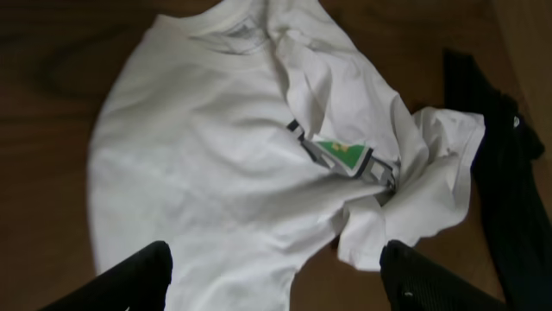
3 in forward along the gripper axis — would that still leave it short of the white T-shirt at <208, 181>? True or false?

true

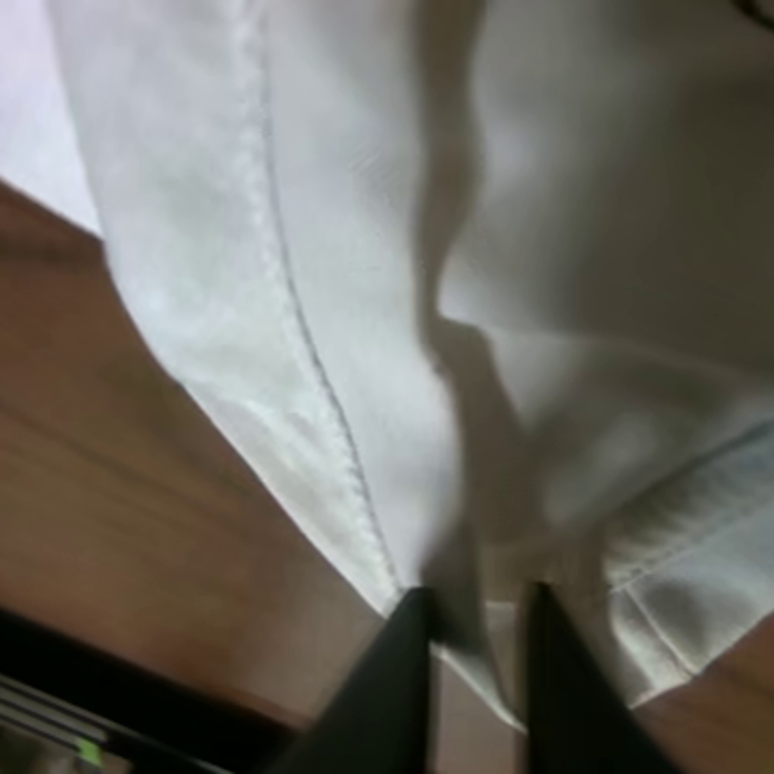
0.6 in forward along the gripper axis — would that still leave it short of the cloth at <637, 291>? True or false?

true

